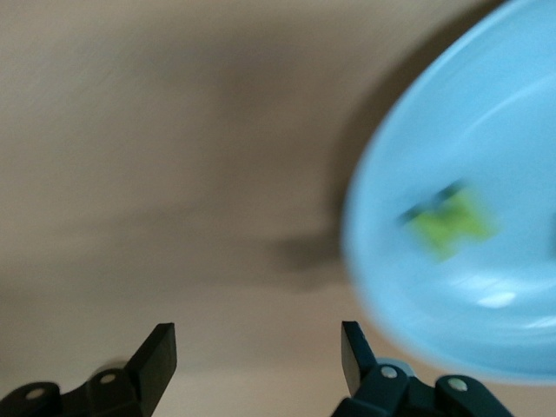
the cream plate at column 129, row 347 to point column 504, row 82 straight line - Cream plate not found.
farther object (point column 29, row 380 | point column 26, row 270) - Point column 29, row 380.
depth reading for point column 59, row 312 - 23.6 cm.
blue plate position in the image - column 486, row 260
